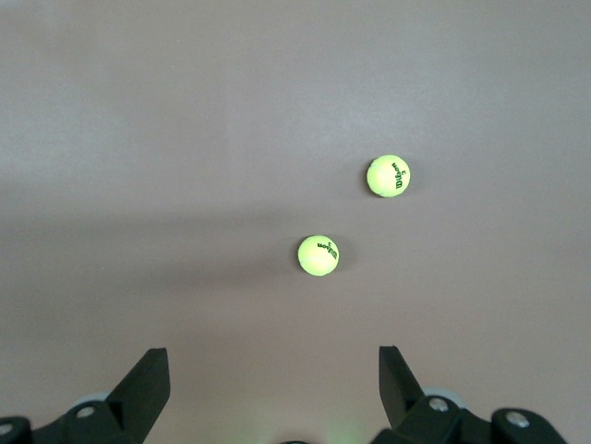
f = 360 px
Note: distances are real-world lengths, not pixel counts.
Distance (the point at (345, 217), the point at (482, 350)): 36.6 cm
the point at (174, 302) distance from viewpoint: 66.7 cm
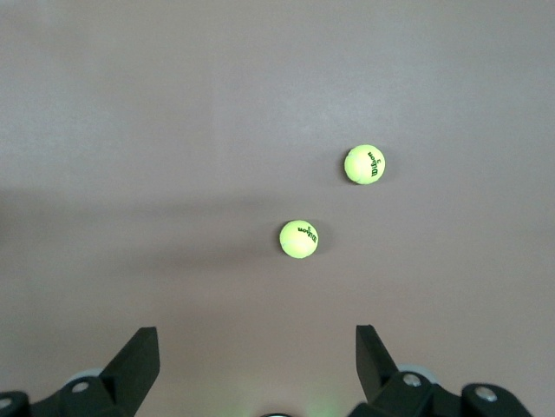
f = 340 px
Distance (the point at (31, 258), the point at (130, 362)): 69.7 cm
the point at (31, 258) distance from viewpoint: 66.1 cm
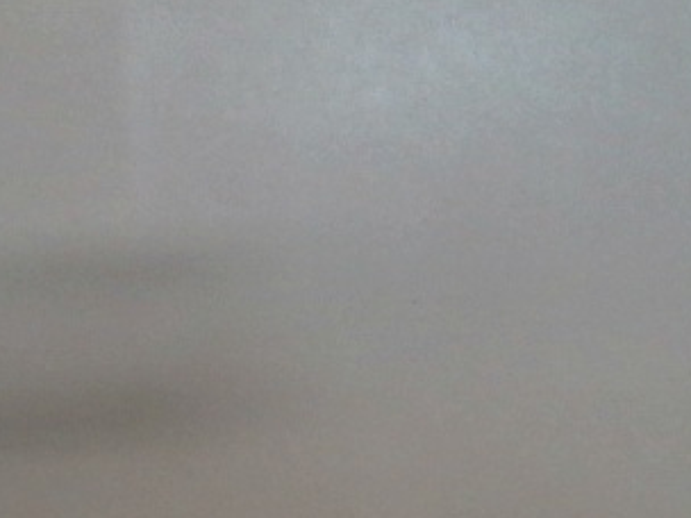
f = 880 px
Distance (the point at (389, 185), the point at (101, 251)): 20.3 cm
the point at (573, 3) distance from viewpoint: 60.5 cm
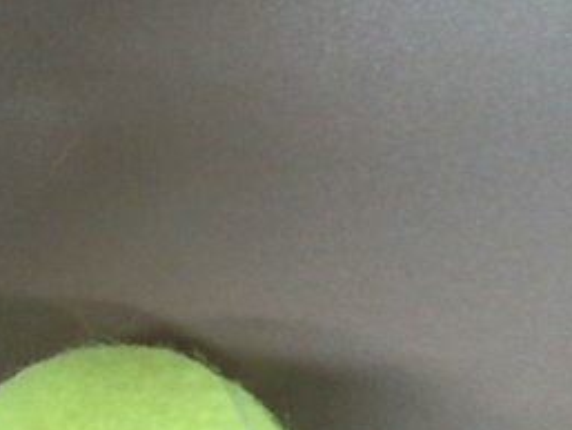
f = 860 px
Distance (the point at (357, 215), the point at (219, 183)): 2.7 cm
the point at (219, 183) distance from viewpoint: 16.1 cm
